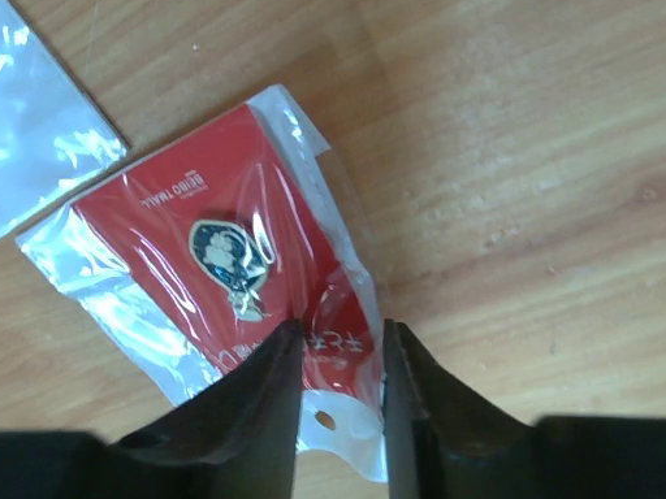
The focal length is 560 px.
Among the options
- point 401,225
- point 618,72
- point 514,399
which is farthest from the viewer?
point 514,399

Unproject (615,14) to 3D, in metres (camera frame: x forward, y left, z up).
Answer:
(0.121, -0.061, 0.051)

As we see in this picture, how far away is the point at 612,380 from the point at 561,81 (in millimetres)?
93

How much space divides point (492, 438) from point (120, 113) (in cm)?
11.4

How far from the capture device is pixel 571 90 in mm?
129

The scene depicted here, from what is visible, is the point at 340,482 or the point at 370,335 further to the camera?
the point at 340,482

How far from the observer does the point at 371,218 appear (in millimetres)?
147

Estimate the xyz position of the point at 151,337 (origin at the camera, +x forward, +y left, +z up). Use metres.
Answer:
(0.164, 0.053, -0.026)

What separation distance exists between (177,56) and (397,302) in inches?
3.35

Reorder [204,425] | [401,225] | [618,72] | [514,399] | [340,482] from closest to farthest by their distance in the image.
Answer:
[204,425] → [618,72] → [401,225] → [514,399] → [340,482]

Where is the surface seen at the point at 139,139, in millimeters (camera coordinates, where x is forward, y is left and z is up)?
(141, 48, 27)

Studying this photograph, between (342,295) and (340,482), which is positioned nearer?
(342,295)

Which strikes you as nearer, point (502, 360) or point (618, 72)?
point (618, 72)

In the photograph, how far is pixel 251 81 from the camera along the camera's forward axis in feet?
0.434

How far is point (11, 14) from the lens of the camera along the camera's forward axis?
0.128 m

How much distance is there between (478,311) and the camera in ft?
0.518

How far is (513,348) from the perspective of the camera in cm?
16.3

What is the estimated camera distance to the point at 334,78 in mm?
131

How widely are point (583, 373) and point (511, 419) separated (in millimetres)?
97

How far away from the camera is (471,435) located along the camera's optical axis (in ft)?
0.242

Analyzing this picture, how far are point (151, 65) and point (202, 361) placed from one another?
8.3 cm

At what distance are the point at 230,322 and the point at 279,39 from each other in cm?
7.4

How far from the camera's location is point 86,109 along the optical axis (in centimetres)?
13.7
